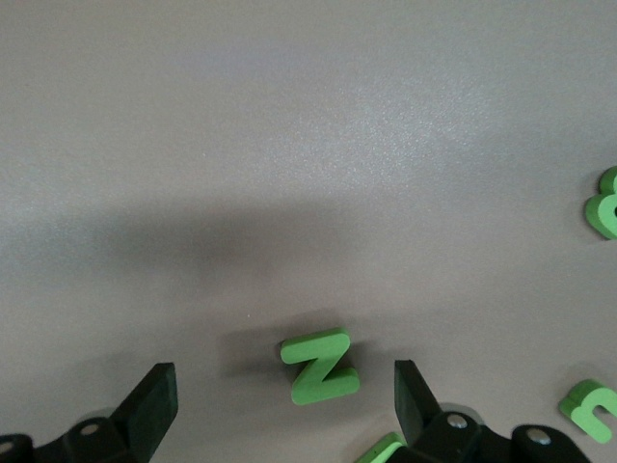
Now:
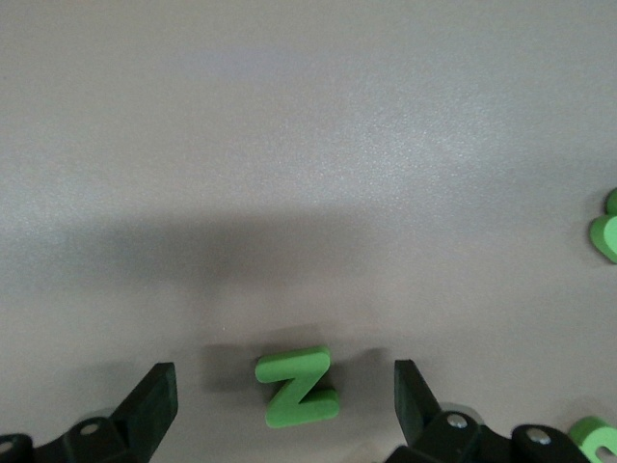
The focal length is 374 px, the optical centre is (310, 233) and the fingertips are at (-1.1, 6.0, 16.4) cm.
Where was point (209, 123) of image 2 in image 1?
[226, 121]
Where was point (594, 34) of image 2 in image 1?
[587, 24]
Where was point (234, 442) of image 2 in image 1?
[262, 420]
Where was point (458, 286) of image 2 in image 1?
[465, 266]
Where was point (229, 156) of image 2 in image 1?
[247, 152]
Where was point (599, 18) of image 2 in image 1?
[591, 9]
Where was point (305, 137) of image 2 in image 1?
[318, 131]
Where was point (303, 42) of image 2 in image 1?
[313, 41]
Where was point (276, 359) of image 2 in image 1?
[299, 342]
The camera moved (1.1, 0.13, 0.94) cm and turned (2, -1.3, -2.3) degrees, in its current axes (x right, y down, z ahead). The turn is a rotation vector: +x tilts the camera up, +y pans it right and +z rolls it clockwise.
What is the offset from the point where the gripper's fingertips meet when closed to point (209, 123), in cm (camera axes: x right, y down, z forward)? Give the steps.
In image 1: (226, 121)
Lens distortion: small
Corrected for the turn = (226, 121) rotated by (-2, 1.3, 2.3) degrees = (240, 133)
Disparity in x = 240 - 209 = 31 px
Pixels from centre = 240 - 310 = -70 px
Depth = (focal length · move right - pixels from centre · move ahead) / disparity = (374 · 1.1 - (-70) · 0.94) / 31 = (411.4 - (-65.8)) / 31 = 477.2 / 31 = 15.4 cm
Right of the camera = (x - centre x) · depth / focal length = (209 - 310) · 15.4 / 374 = -4.2 cm
Down from the camera = (y - centre y) · depth / focal length = (123 - 233) · 15.4 / 374 = -4.5 cm
From the fingertips = (right, down, depth) - fingertips = (-4.2, -4.5, 15.4) - (-1.1, 6.0, 16.4) = (-3.1, -10.5, -1.0) cm
Is that point where the fingertips would close? no
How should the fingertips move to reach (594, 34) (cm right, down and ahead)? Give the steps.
In image 1: (587, 24)
Lens distortion: small
Corrected for the turn = (587, 24) rotated by (-2, 1.3, 2.3) degrees = (603, 49)
Disparity in y = 49 - 34 = 15 px
Pixels from centre = 49 - 233 = -184 px
Depth = (focal length · move down - pixels from centre · move ahead) / disparity = (374 · 0.13 - (-184) · 0.94) / 15 = (48.62 - (-172.96)) / 15 = 221.58 / 15 = 14.8 cm
Right of the camera = (x - centre x) · depth / focal length = (594 - 310) · 14.8 / 374 = 11.2 cm
Down from the camera = (y - centre y) · depth / focal length = (34 - 233) · 14.8 / 374 = -7.9 cm
From the fingertips = (right, down, depth) - fingertips = (11.2, -7.9, 14.8) - (-1.1, 6.0, 16.4) = (12.3, -13.9, -1.6) cm
Is that point where the fingertips would close? no
